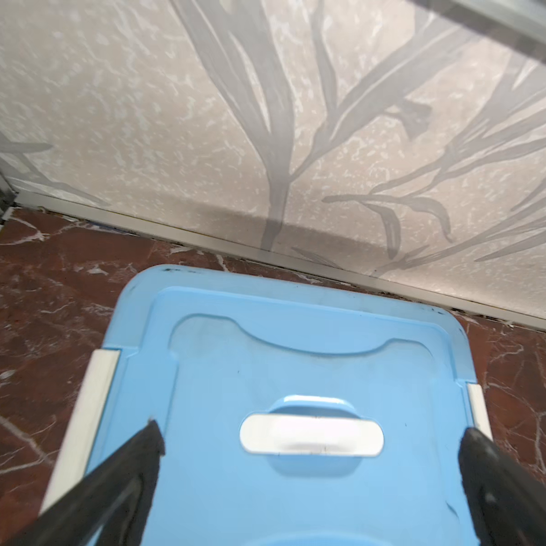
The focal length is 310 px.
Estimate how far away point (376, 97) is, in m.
0.30
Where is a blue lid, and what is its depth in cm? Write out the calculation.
Position in the image: (233, 346)
Edges: (106, 404), (469, 408)
Apparent span = √((469 - 106)² + (408 - 404)²) = 363 px
True span ≈ 30.0 cm
Distance from the camera = focal length · true span / apparent span = 310 · 30.0 / 363 = 25.6 cm
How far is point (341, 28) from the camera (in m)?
0.26
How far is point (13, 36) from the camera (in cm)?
27.9
